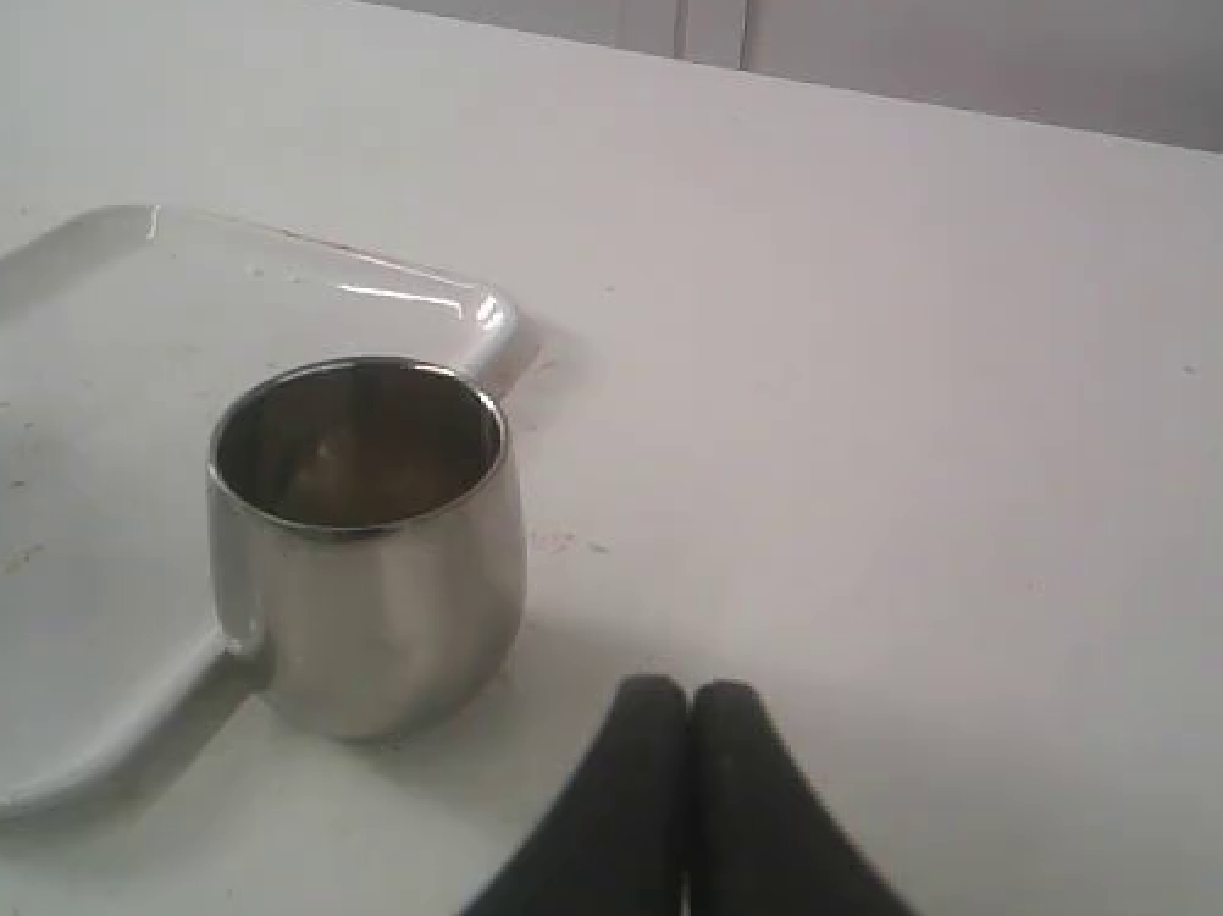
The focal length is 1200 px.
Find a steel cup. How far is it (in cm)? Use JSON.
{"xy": [367, 545], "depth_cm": 27.5}
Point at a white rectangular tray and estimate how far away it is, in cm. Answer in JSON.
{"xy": [57, 401], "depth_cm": 41.4}
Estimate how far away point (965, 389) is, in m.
0.453
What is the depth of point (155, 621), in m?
0.334
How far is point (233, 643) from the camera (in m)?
0.309
